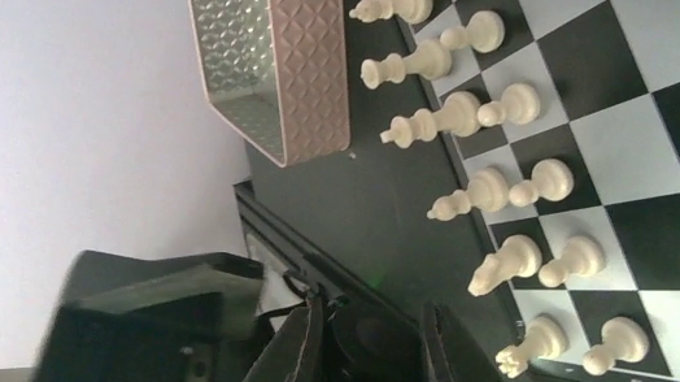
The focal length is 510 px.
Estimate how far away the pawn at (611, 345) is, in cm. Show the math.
True span: about 2.3 cm
Opposite edges: (586, 354), (646, 333)
Span in pixels = sqrt((646 - 586)^2 + (354 - 333)^2) = 64 px
Distance from the camera = focal length * true span / span in pixels = 510 * 2.3 / 64 = 18.3 cm
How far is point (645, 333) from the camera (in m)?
0.177
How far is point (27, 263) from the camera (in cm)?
56.1
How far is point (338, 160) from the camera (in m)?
0.386
